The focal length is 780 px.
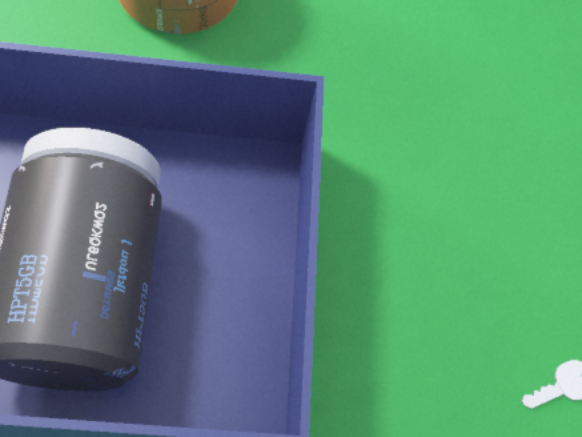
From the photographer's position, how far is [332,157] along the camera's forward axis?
50.4cm

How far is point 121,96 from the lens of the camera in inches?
18.21

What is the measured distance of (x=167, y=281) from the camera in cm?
45.7

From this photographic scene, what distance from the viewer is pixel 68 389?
0.419m

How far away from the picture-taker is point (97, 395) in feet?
1.403

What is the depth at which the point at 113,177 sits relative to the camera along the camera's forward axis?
39.6 centimetres

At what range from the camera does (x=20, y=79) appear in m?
0.451

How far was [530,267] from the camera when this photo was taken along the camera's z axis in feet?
1.602

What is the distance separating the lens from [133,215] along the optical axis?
1.308ft
